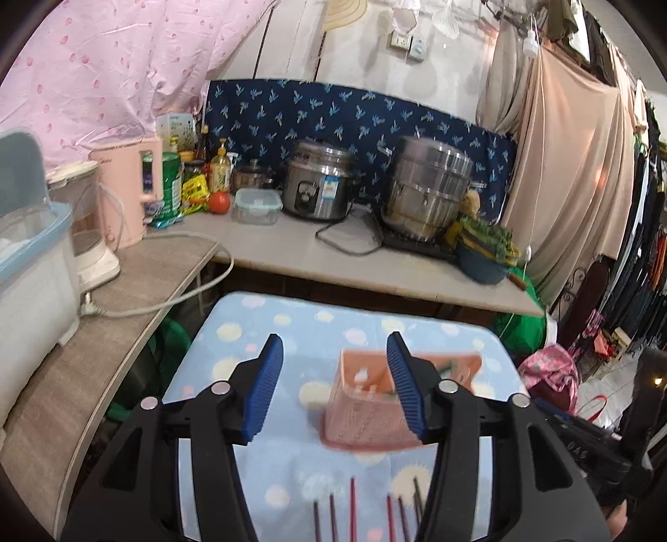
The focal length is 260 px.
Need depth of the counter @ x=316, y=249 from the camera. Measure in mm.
698 mm
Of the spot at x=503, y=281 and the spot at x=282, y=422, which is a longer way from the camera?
the spot at x=503, y=281
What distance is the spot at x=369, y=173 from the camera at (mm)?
1057 mm
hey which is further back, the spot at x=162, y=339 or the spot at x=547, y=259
the spot at x=547, y=259
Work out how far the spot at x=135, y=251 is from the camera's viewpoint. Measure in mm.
454 mm
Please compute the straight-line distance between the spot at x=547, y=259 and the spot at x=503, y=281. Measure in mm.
543 mm
